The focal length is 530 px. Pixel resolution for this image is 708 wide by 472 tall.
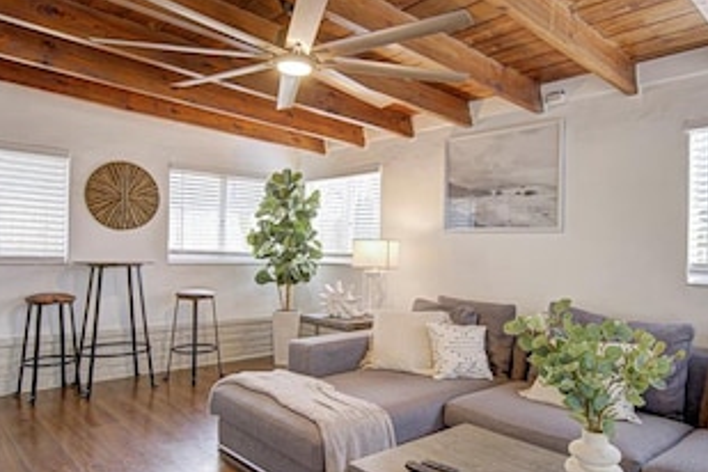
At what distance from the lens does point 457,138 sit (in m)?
4.45

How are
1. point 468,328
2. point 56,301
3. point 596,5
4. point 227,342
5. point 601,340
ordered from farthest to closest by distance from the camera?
point 227,342
point 56,301
point 468,328
point 596,5
point 601,340

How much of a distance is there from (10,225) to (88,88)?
130 cm

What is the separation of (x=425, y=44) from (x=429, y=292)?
233 centimetres

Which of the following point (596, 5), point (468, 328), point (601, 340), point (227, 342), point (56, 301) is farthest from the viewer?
point (227, 342)

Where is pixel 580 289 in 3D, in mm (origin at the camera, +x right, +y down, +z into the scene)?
(1607, 385, 3575)

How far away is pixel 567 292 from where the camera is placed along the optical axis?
3.67 meters

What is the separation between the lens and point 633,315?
3.31 meters

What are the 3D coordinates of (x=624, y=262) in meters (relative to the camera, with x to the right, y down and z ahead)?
(1.81, 0.18, 3.37)

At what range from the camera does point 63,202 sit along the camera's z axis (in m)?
4.72

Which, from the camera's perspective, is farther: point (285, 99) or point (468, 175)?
point (468, 175)

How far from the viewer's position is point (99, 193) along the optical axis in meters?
4.89

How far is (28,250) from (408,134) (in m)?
3.39

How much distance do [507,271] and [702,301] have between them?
53.5 inches

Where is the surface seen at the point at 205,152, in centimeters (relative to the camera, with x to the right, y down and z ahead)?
(-149, -84, 555)

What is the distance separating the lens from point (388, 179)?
16.8 feet

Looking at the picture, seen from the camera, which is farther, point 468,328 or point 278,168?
point 278,168

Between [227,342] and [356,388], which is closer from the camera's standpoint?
[356,388]

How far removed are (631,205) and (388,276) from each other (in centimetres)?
237

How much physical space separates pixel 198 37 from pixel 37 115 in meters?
2.10

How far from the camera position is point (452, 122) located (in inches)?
169

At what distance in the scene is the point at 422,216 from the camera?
477cm

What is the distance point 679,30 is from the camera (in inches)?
114
